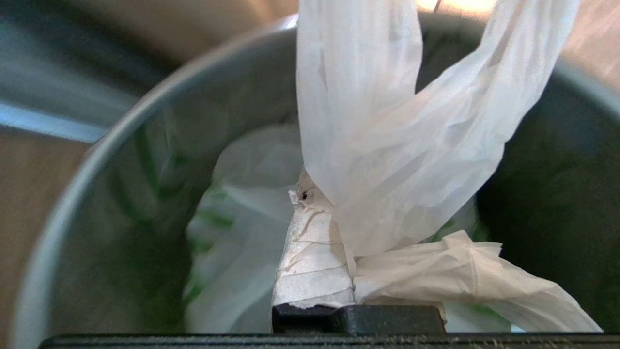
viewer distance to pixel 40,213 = 427 millimeters
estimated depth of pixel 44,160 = 421 millimeters
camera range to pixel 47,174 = 422 millimeters
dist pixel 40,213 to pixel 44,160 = 73 millimeters
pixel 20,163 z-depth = 424 millimeters
